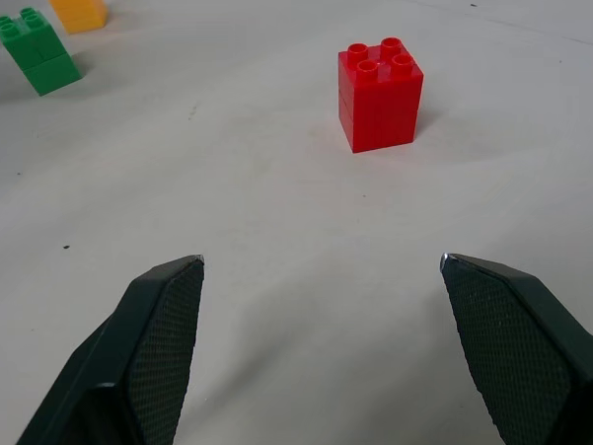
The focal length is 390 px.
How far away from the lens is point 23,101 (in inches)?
9.73

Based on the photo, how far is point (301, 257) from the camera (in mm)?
146

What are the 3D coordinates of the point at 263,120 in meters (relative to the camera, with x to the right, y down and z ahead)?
(-0.017, -0.053, 0.204)

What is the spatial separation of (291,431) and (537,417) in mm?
62

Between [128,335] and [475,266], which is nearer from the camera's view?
[128,335]

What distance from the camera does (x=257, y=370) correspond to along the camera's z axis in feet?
0.394

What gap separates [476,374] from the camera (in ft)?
0.281

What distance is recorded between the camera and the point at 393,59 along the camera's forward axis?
0.523 ft

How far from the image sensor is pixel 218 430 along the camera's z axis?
0.108 meters

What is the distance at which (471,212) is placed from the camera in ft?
0.491

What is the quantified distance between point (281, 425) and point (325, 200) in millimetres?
88

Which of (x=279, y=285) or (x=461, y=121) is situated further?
(x=461, y=121)

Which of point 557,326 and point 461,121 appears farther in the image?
point 461,121

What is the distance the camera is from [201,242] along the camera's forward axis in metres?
0.157

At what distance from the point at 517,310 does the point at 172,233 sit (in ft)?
0.423

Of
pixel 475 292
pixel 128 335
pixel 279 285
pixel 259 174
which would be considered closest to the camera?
pixel 128 335

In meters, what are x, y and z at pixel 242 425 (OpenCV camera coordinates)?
(-0.015, 0.057, 0.108)

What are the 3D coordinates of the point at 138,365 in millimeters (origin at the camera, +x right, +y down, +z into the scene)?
(-25, 23, 61)

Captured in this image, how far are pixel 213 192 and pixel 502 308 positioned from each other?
128 millimetres

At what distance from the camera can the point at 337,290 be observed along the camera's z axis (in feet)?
0.443

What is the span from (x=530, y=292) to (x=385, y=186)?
96 mm

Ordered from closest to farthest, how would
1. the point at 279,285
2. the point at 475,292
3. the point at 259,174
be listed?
the point at 475,292, the point at 279,285, the point at 259,174

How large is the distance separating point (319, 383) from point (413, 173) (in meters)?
0.096
